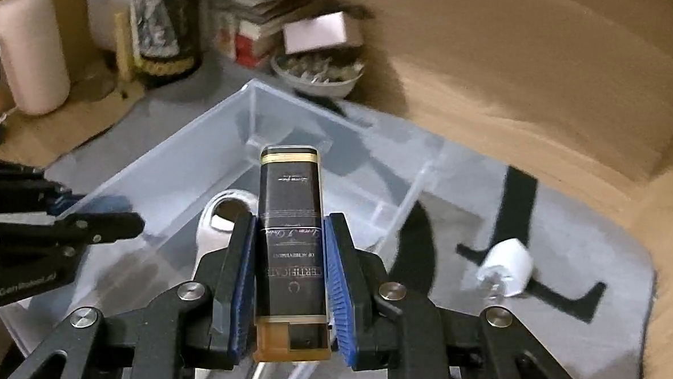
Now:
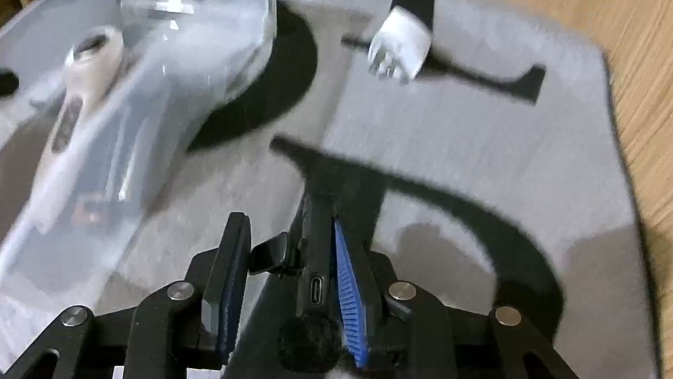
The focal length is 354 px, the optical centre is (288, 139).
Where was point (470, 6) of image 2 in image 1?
[561, 213]
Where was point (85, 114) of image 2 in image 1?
hidden
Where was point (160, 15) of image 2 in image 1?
hidden
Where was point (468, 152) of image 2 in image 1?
hidden
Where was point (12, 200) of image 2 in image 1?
hidden
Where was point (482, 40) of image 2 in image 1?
[564, 253]
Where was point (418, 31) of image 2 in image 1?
[526, 260]
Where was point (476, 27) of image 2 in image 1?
[562, 239]
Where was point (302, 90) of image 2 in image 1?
hidden
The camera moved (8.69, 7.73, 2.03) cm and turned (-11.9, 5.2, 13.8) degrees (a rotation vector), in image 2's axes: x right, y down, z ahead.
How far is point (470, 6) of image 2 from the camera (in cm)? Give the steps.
Same point in image 1: (561, 213)
Lens distortion: too large to triangulate
Estimated depth ≈ 28.9 cm
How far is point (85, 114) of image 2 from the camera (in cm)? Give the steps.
Same point in image 1: hidden, so can't triangulate
Estimated depth ≈ 19.5 cm
